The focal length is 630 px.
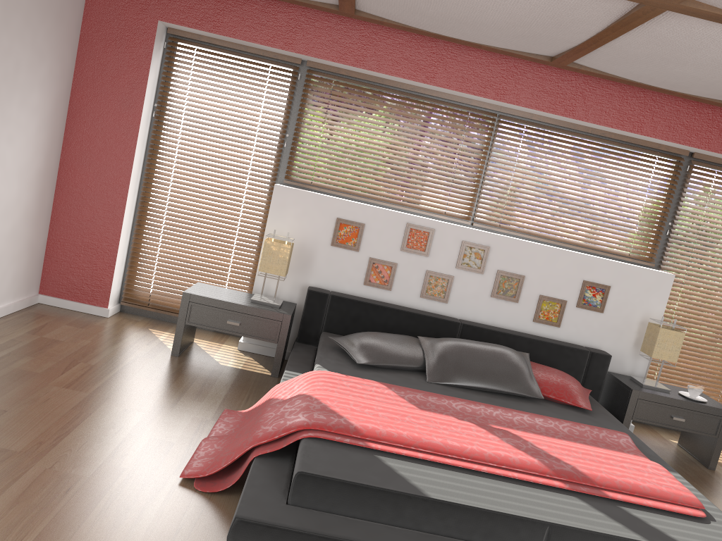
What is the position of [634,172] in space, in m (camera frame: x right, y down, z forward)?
(2.02, -0.73, 4.62)

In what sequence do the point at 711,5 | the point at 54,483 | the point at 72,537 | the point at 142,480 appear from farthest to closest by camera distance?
the point at 711,5
the point at 142,480
the point at 54,483
the point at 72,537

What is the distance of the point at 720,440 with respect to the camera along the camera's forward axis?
13.6ft

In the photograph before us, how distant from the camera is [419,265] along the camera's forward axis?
4.40 meters

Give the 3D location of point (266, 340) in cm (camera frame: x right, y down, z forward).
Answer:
(-61, 45, 400)

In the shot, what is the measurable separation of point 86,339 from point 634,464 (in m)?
3.20

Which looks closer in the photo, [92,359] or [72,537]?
[72,537]

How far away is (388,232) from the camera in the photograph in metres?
4.36

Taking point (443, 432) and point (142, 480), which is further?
point (443, 432)

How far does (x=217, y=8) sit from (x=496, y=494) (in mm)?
3547

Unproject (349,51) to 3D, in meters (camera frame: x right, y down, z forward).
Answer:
(-0.08, -1.50, 4.29)

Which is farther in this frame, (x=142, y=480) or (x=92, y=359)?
(x=92, y=359)

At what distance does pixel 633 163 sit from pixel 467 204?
1.25m

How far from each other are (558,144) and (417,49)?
1250 mm

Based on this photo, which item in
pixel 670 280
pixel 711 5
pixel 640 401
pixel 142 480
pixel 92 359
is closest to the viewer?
pixel 142 480

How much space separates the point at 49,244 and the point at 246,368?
1714 millimetres

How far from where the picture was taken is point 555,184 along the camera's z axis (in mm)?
4622

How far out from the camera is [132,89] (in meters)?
4.29

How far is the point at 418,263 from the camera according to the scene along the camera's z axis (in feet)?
14.4

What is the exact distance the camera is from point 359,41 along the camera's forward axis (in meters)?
4.28

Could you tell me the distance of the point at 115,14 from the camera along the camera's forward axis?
166 inches

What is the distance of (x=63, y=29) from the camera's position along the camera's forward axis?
158 inches

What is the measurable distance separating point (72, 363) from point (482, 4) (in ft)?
9.57
